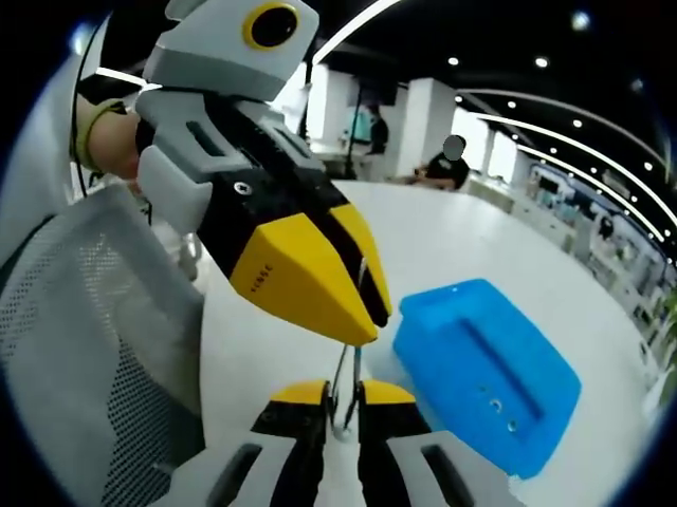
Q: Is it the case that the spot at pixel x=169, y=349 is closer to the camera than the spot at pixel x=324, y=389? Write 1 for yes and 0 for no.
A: 0
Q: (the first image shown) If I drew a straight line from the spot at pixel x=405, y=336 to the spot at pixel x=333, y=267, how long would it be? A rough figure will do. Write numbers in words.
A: Thirteen centimetres
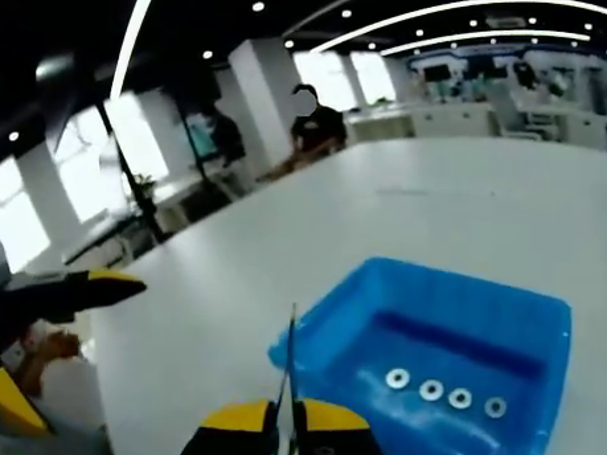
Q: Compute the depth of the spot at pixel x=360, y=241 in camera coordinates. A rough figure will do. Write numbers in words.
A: Thirty-eight centimetres
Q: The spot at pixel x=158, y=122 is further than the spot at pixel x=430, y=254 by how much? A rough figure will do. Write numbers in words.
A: Three hundred twenty-five centimetres
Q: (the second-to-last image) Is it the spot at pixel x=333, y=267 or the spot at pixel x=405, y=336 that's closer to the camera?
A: The spot at pixel x=333, y=267
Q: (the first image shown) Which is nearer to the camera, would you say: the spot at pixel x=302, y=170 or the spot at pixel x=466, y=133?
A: The spot at pixel x=302, y=170
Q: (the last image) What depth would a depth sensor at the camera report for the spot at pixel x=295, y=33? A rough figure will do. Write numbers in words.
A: Three hundred eighty centimetres
